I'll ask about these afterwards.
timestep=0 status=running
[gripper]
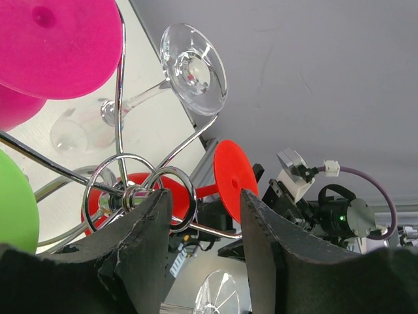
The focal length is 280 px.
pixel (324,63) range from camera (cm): 62.5
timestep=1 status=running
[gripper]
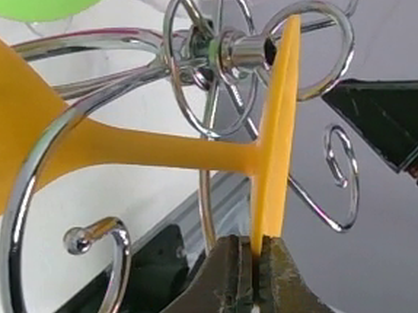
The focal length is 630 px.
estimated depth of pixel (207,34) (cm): 21.6
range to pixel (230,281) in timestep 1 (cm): 10.9
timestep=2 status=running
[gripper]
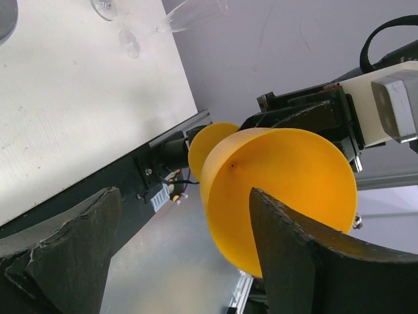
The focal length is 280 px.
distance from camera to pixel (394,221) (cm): 254.8
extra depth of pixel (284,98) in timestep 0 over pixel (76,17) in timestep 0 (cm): 56.8
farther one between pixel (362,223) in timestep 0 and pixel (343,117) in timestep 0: pixel (343,117) in timestep 0
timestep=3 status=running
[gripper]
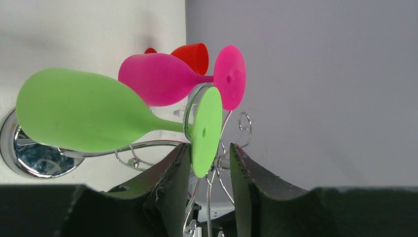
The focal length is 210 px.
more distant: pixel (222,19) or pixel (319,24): pixel (222,19)
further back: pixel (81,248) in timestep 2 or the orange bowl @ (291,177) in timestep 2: orange bowl @ (291,177) in timestep 2
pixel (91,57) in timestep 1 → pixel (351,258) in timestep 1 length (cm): 49.3
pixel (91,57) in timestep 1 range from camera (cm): 65.1
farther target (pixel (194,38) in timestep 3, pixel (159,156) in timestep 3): pixel (194,38) in timestep 3
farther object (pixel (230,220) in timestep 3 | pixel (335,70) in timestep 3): pixel (335,70) in timestep 3
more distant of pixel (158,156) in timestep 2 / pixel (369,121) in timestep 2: pixel (158,156) in timestep 2
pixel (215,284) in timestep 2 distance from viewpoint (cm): 71.1
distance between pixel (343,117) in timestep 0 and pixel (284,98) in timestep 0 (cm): 14.8
